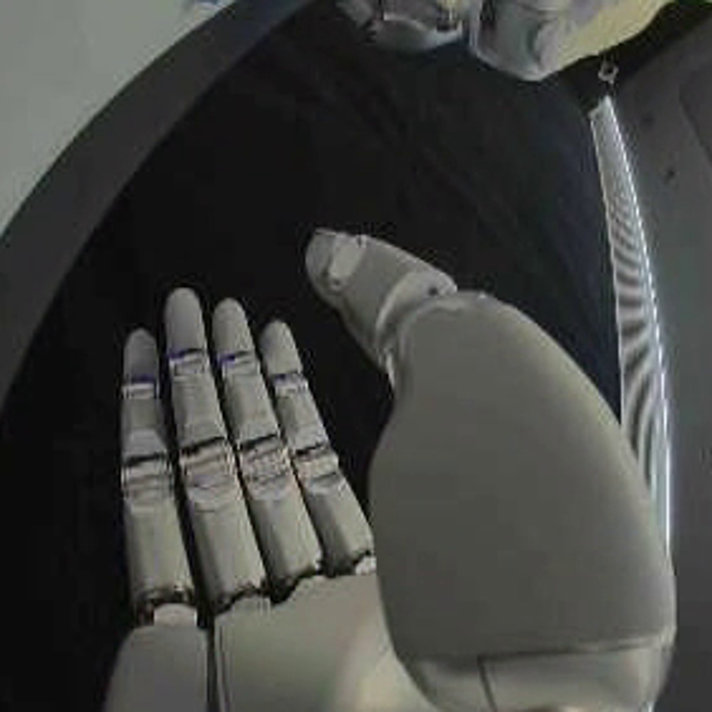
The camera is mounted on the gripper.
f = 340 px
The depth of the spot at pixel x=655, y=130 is 61.2 inches.
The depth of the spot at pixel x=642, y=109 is 66.6 inches.
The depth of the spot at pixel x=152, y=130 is 10.5 inches.
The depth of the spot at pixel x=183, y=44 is 9.1 inches.
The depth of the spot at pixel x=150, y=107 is 9.5 inches.
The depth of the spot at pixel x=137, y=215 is 10.7 inches.
